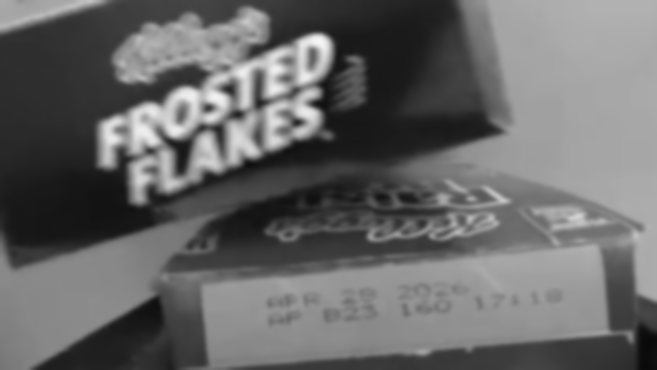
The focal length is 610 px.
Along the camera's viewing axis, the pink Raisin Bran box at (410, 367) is 8.0 cm out.
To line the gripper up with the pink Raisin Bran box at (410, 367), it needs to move 0.3 cm to the left.
